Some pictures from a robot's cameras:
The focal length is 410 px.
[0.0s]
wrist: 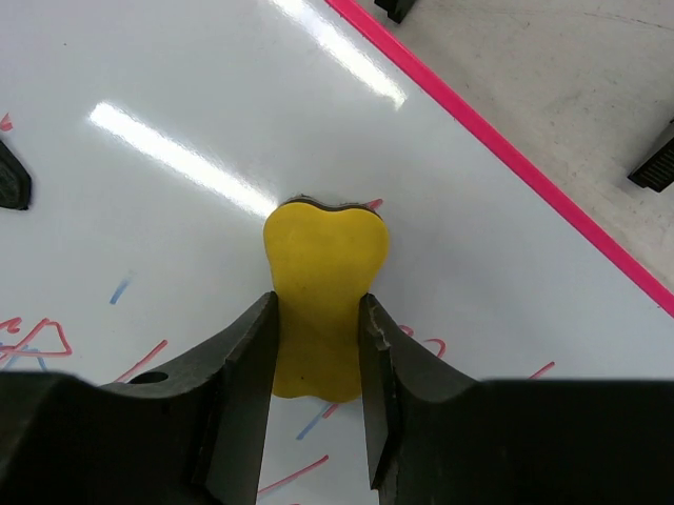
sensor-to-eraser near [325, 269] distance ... 13.2 centimeters
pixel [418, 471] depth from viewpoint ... 6.0 centimeters
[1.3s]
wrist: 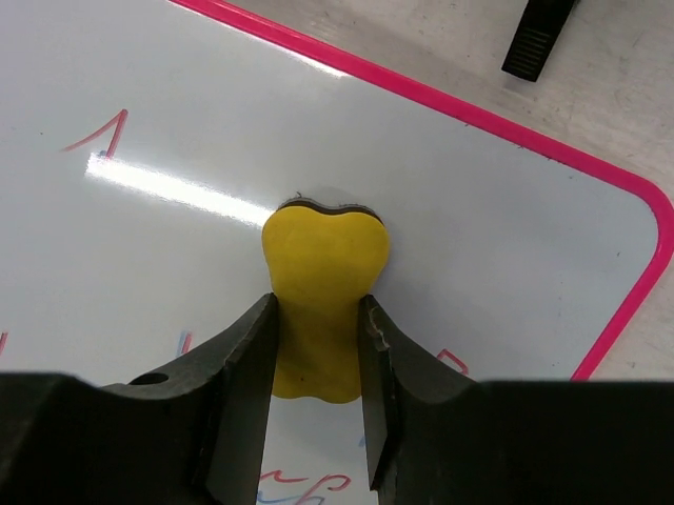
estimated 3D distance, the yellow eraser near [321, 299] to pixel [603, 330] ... 11.1 centimeters
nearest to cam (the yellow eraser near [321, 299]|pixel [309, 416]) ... the yellow eraser near [321, 299]
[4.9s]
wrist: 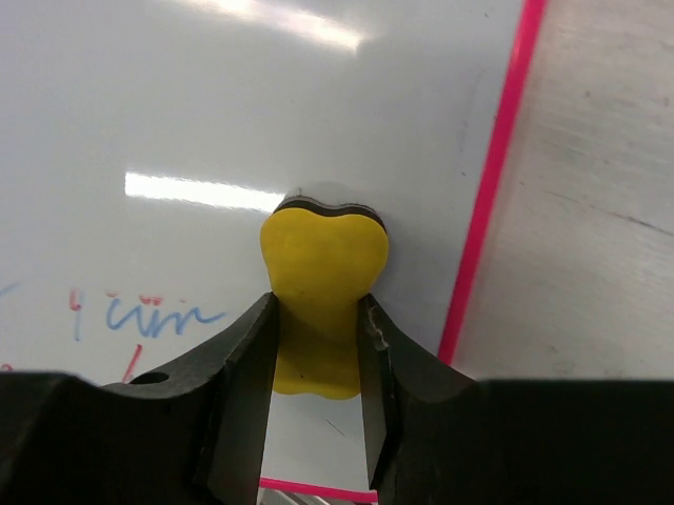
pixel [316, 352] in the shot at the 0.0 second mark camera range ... 14.3 centimeters
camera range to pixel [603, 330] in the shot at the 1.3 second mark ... 15.7 centimeters
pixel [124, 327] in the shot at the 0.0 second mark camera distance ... 16.1 centimeters
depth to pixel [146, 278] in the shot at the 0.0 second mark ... 15.5 centimeters
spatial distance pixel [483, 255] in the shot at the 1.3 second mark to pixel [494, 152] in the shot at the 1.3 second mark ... 4.0 centimeters
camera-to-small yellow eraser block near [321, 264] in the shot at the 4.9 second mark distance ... 13.1 centimeters
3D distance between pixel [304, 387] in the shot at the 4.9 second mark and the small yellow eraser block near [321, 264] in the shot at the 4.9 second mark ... 4.9 centimeters
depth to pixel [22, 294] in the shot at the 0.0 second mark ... 15.9 centimeters
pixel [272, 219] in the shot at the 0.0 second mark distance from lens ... 12.8 centimeters
